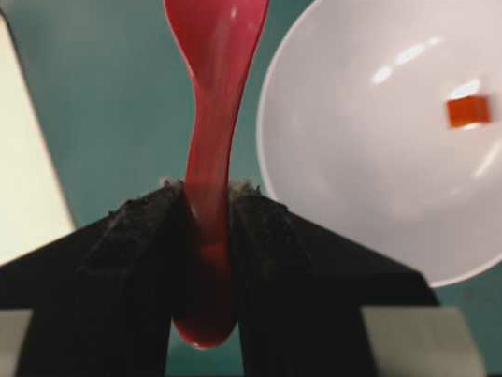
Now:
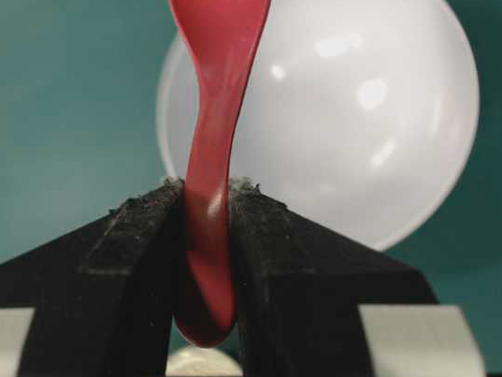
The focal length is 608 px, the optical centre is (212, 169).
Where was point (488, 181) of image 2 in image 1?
out of view
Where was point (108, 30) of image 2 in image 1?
hidden
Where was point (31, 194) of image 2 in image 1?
hidden
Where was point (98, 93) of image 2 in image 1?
hidden
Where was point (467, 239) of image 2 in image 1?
out of view
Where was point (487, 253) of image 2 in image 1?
out of view
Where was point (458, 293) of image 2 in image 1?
out of view
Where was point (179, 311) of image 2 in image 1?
on the gripper
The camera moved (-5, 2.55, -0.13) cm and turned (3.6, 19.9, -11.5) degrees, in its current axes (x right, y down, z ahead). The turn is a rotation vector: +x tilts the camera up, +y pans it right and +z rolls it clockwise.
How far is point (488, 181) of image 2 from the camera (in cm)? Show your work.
Same point in image 1: out of view, so can't triangulate
Depth ≈ 30.8 cm
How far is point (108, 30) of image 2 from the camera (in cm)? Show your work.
Same point in image 1: hidden, so can't triangulate
Depth ≈ 41.8 cm
